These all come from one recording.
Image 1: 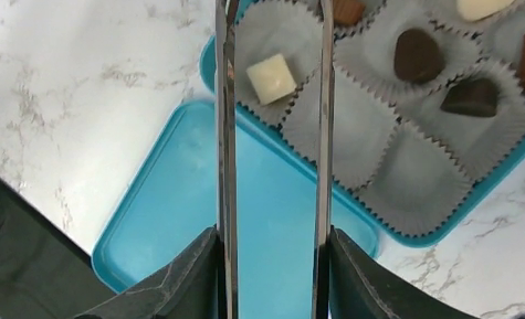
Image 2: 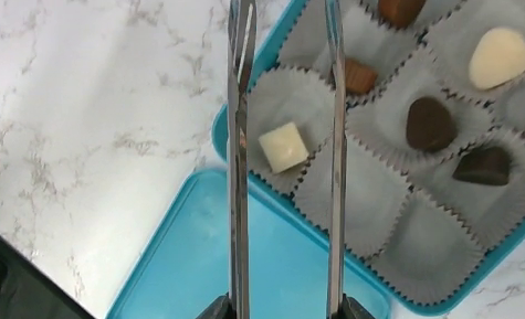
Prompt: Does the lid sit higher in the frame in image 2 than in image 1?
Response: no

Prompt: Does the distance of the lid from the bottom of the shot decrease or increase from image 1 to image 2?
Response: decrease

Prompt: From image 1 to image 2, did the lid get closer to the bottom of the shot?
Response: yes

